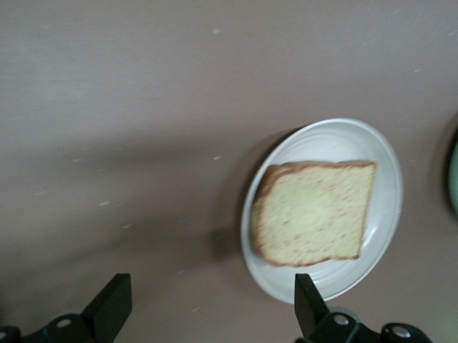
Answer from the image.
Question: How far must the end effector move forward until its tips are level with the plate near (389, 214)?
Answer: 17.4 cm

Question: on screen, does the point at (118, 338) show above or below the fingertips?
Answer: Below

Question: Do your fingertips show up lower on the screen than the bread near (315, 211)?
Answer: Yes

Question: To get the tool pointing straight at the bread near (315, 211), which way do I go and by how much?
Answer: 10.3 cm right, then 0.8 cm up

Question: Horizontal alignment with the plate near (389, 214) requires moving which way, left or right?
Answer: Right

